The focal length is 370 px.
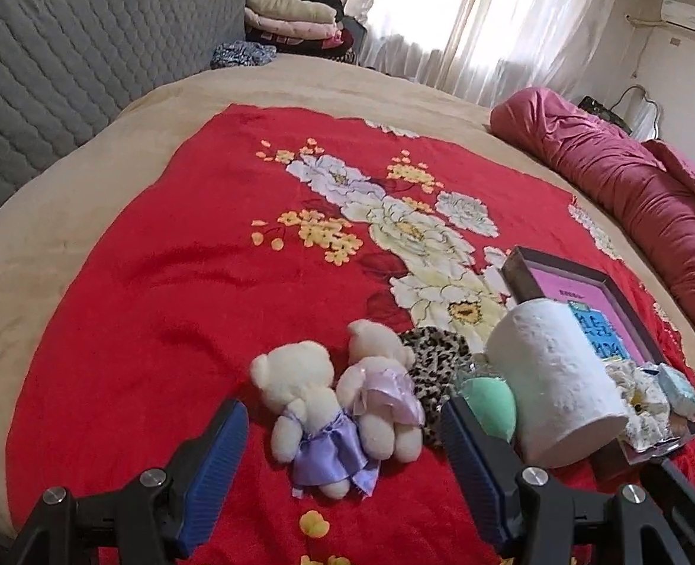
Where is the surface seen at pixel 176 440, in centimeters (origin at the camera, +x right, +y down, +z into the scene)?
(-10.4, 9.4, 18.8)

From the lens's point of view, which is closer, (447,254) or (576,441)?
(576,441)

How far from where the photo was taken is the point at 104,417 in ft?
0.59

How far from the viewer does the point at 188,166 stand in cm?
43.1

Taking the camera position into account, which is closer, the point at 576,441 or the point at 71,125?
the point at 576,441

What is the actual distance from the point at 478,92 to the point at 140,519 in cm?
321.3

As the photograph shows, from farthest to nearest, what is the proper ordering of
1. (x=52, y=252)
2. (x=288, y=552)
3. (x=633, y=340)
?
(x=633, y=340) → (x=52, y=252) → (x=288, y=552)

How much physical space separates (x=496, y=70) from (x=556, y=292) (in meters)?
2.85

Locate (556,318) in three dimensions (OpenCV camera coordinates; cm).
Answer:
(17.3, 2.7, 26.5)

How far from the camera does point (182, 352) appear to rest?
0.23m

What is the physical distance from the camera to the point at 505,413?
23.3 centimetres

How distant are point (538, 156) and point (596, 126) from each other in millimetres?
273

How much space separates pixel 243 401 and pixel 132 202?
0.879 feet

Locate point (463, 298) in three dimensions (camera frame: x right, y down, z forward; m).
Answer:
(0.119, 0.015, 0.362)

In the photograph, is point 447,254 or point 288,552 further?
point 447,254

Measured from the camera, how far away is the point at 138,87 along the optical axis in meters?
0.66

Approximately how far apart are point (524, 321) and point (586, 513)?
235mm

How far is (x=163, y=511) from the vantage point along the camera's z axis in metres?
0.06

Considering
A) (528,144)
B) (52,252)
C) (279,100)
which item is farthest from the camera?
(528,144)

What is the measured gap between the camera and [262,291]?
0.30 m

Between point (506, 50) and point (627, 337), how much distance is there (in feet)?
9.51

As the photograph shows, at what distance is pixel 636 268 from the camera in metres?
0.67

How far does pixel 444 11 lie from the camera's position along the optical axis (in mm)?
2124
